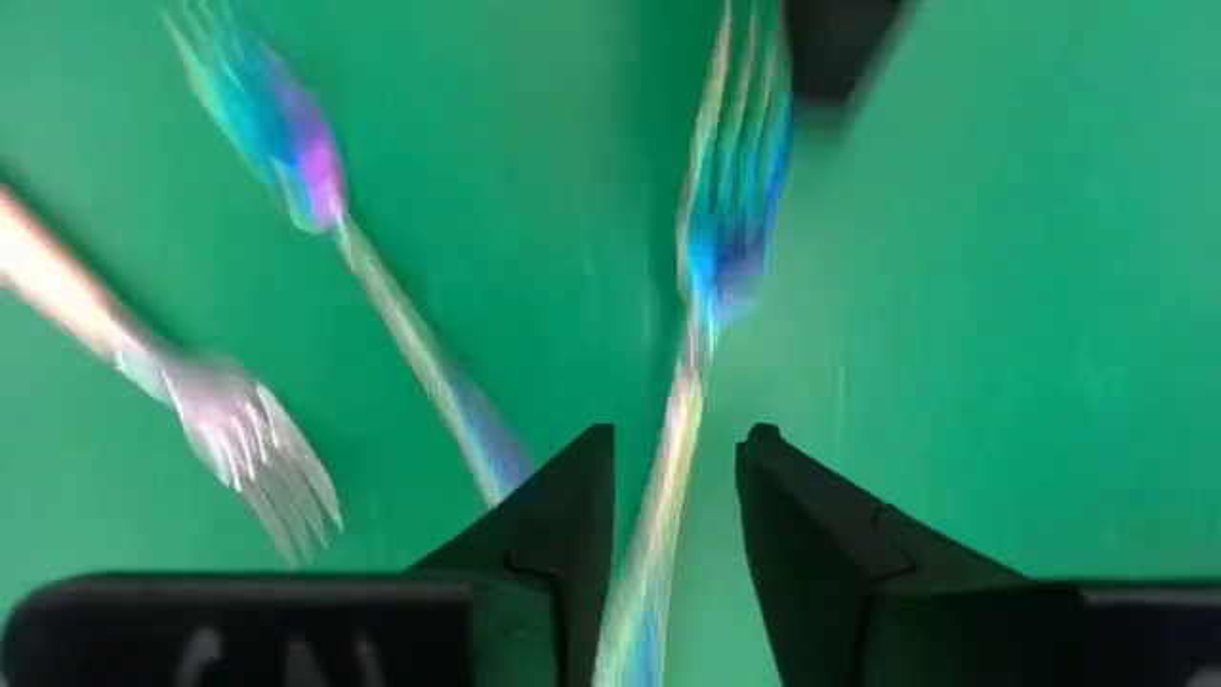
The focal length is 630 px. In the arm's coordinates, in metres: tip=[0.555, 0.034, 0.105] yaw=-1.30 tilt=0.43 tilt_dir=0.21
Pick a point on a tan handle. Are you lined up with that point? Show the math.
Tan handle: pixel (44, 273)
Where the gripper would land: (645, 424)
Gap right in the picture ≈ -0.183 m
Gap up in the picture ≈ 0.046 m
Picture right, in the arm's axes = (cos(yaw), sin(yaw)) = (cos(-1.30), sin(-1.30)) = (0.267, -0.964)
Picture up, in the arm's axes = (-sin(yaw), cos(yaw)) = (0.964, 0.267)
Move = gap right × picture right + gap up × picture up = -0.183 × (0.267, -0.964) + 0.046 × (0.964, 0.267) = (-0.005, 0.189) m
Target = tip + move = (0.555, 0.034) + (-0.005, 0.189) = (0.550, 0.223) m
Length of the move = √((-0.005)² + 0.189²) = 0.189 m
Lined up (within 0.02 m)? 0.189 ≥ 0.02, so no
